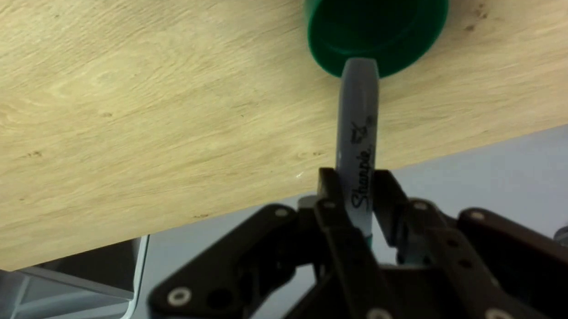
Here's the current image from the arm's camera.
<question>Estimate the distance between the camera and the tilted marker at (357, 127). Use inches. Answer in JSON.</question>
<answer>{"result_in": 6.1}</answer>
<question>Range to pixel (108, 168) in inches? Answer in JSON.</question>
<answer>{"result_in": 17.3}</answer>
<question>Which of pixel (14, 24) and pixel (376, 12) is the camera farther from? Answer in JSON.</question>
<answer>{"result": "pixel (14, 24)"}</answer>
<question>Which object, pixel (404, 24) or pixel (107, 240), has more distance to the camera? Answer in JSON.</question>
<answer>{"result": "pixel (107, 240)"}</answer>
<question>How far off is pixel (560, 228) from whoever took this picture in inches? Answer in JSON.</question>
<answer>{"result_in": 24.0}</answer>
